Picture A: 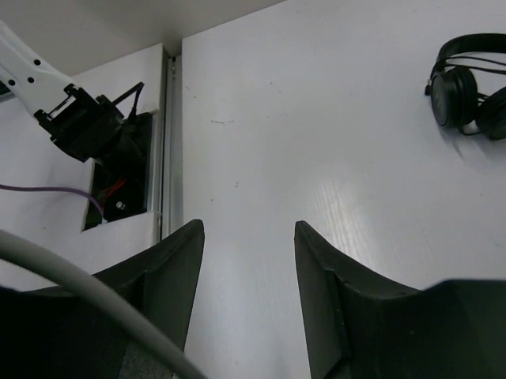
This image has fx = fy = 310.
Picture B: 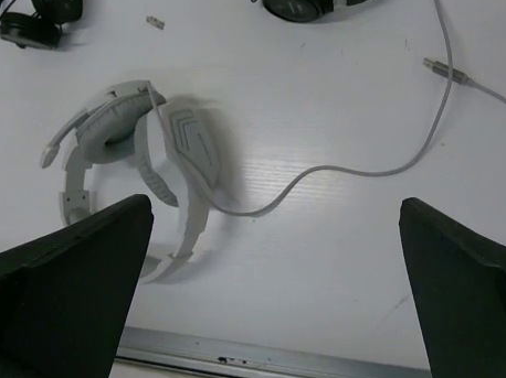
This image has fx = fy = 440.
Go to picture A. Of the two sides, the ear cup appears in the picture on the right.
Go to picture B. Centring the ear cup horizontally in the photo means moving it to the right.
